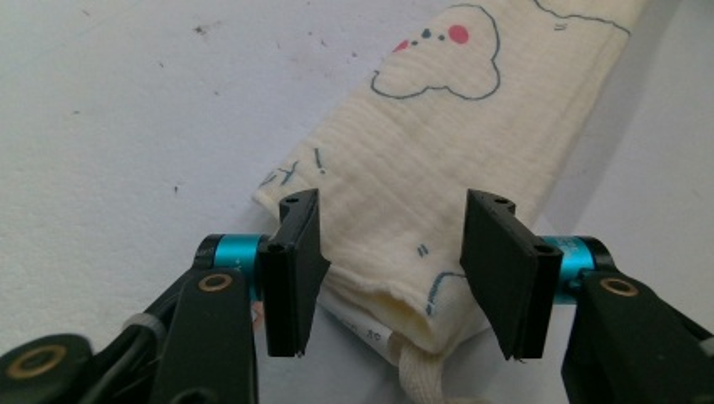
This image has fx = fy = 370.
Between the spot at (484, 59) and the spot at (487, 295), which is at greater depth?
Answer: The spot at (484, 59), I'd say.
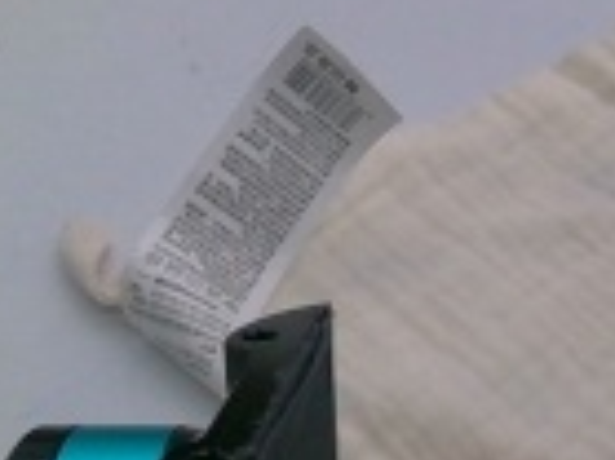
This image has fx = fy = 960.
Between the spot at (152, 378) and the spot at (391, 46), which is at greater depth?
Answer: The spot at (391, 46), I'd say.
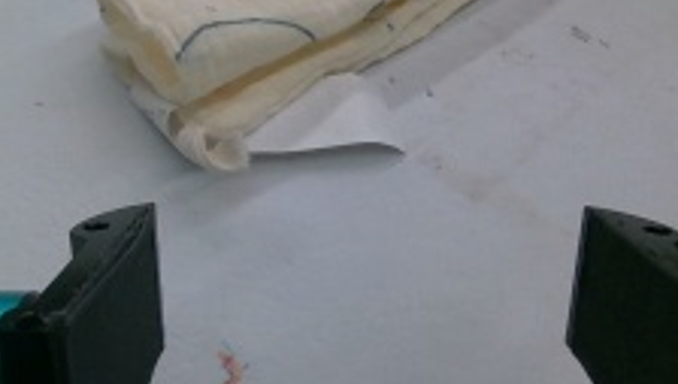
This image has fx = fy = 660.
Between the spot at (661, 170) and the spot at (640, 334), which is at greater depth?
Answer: The spot at (661, 170), I'd say.
